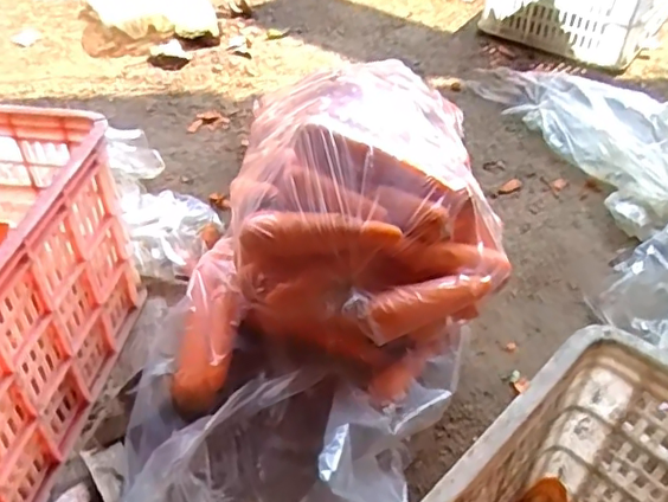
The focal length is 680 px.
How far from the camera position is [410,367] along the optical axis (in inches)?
31.75

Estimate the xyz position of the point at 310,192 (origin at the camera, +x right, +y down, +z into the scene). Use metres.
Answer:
(-0.025, -0.062, 0.719)

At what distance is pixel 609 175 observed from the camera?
109.8cm

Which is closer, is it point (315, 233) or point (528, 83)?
point (315, 233)

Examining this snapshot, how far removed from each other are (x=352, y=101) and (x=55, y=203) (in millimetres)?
355

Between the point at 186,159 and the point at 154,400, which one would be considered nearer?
the point at 154,400

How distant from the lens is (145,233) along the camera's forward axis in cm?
99.3

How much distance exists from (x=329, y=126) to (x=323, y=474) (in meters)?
0.370

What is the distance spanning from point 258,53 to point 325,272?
0.860 meters

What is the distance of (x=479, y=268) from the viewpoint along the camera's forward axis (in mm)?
717

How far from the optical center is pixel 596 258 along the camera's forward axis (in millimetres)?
999

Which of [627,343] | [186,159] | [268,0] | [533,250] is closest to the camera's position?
[627,343]

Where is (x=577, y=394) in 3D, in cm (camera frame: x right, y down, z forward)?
(22.1, 13.1, 61.4)

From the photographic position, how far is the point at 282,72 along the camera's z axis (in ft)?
4.594

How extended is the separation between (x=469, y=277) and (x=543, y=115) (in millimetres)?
622

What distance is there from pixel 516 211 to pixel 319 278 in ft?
1.565

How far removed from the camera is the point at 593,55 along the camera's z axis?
135.7 centimetres

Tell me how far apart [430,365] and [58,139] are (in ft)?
1.697

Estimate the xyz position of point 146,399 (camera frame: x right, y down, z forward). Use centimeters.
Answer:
(-22.1, 17.5, 79.4)

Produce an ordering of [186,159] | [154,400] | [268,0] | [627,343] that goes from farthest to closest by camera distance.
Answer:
[268,0] > [186,159] > [154,400] > [627,343]

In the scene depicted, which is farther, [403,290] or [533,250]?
[533,250]

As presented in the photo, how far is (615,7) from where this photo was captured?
1.295m

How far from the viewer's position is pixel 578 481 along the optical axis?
2.293 feet
